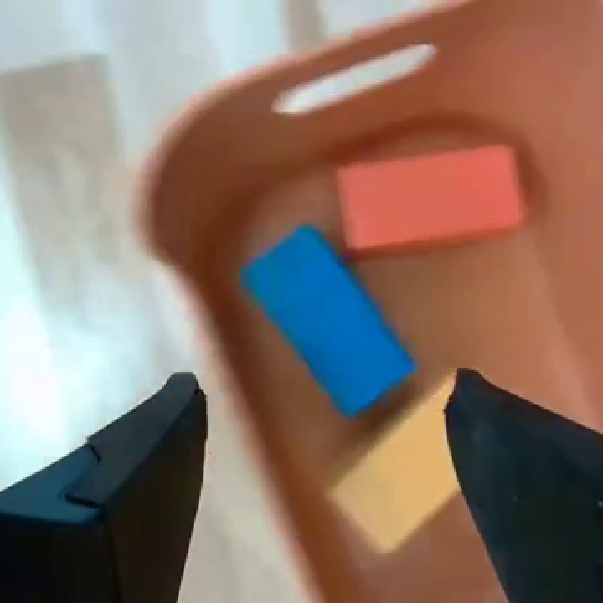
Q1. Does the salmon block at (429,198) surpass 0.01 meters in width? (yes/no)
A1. Yes.

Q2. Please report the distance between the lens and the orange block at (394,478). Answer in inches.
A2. 7.0 inches.

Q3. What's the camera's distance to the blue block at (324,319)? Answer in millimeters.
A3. 181 millimeters.

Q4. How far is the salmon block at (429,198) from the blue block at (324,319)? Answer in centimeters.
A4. 5.5 centimeters.

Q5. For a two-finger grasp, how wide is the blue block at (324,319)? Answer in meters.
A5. 0.030 meters.

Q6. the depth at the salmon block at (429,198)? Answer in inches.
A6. 7.3 inches.

